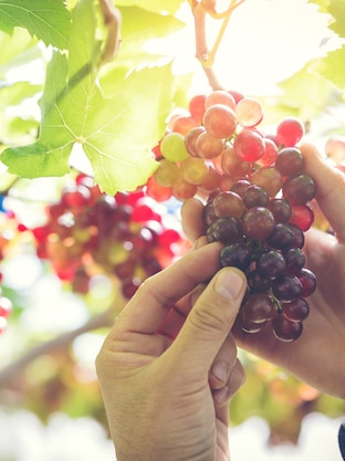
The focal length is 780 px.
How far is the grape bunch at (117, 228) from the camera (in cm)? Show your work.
Edges: (65, 188), (149, 276)
True size ≈ 8.7 cm
Size in the image = √((149 − 65)² + (276 − 188)²) = 122 px
Depth = focal length × true size ÷ size in the image = 780 × 8.7 ÷ 122 = 55.6 cm
